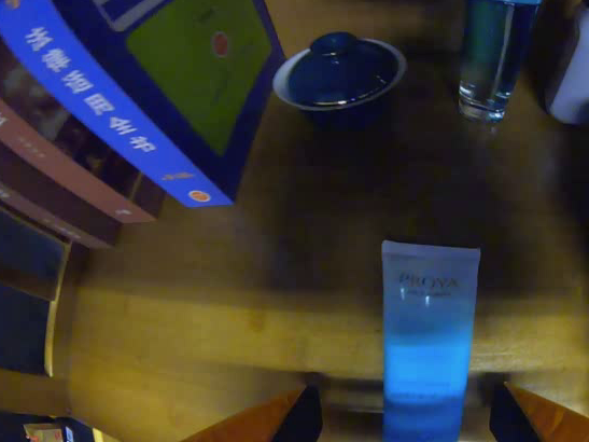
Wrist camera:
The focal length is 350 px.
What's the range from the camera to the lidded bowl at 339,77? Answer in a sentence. In camera coordinates, the lidded bowl at 339,77 has a depth of 175 millimetres.
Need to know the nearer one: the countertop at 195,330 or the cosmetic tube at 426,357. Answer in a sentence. In the depth comparison of the countertop at 195,330 and the cosmetic tube at 426,357, the closer one is the cosmetic tube.
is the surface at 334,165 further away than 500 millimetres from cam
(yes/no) No
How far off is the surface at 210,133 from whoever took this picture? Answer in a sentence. Relative to the camera, the surface at 210,133 sits at a depth of 195 millimetres.
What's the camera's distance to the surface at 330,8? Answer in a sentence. The distance from the camera to the surface at 330,8 is 212 millimetres.
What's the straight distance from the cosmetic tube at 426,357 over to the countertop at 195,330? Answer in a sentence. From the cosmetic tube at 426,357 to the countertop at 195,330 it is 130 millimetres.
